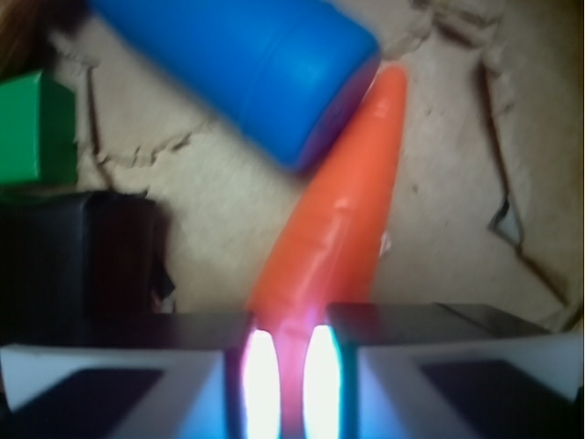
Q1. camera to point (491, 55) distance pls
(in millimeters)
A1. That's 82 millimeters.

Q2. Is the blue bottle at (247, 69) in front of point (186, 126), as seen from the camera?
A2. yes

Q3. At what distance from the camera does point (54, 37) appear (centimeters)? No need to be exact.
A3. 9 centimeters or so.

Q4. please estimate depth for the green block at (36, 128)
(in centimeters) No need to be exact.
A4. The camera is 8 centimeters from the green block at (36, 128).

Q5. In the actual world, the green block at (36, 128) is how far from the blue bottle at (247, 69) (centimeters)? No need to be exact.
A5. I get 6 centimeters.

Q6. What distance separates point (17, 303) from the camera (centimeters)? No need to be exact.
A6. It's 7 centimeters away.

